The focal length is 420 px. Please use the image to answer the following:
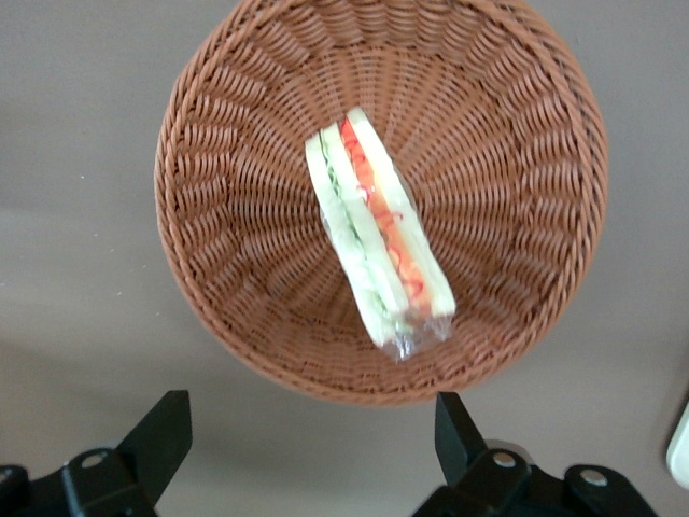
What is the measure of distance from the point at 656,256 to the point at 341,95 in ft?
0.895

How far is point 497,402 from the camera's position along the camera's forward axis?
1.220 ft

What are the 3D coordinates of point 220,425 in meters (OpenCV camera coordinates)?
(-0.121, 0.153, 0.394)

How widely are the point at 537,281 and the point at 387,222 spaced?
0.129m

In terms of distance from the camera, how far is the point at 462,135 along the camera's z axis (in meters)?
0.291

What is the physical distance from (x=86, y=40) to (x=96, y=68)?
1.9 centimetres

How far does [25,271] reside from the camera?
0.355 meters

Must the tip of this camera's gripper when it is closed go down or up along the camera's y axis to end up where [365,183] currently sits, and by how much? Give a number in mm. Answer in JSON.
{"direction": "up", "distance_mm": 100}

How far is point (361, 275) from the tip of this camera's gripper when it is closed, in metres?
0.084

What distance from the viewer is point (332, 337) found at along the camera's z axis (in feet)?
1.123

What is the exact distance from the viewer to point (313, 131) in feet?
0.969

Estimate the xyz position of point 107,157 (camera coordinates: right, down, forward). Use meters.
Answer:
(-0.187, -0.083, 0.323)

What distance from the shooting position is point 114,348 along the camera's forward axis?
0.374 metres

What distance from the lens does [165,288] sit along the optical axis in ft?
1.162

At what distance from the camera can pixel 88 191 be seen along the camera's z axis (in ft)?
1.088

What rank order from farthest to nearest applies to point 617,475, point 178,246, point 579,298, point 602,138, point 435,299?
point 579,298 > point 178,246 > point 602,138 > point 435,299 > point 617,475

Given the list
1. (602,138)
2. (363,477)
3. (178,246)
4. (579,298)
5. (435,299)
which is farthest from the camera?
(363,477)

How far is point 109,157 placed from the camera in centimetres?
32.3

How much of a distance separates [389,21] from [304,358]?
0.790 feet

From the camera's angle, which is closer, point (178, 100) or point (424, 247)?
point (424, 247)

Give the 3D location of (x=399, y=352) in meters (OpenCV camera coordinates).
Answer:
(0.027, 0.046, 0.215)

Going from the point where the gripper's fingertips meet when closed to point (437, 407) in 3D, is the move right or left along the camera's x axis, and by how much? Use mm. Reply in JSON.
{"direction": "right", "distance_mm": 43}

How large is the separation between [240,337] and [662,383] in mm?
358

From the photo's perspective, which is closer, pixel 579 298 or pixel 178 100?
pixel 178 100

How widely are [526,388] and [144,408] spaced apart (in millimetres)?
352

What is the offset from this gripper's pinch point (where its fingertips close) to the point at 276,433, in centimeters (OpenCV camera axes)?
(-5.5, 10.8, 23.1)

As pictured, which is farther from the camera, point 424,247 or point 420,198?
point 420,198
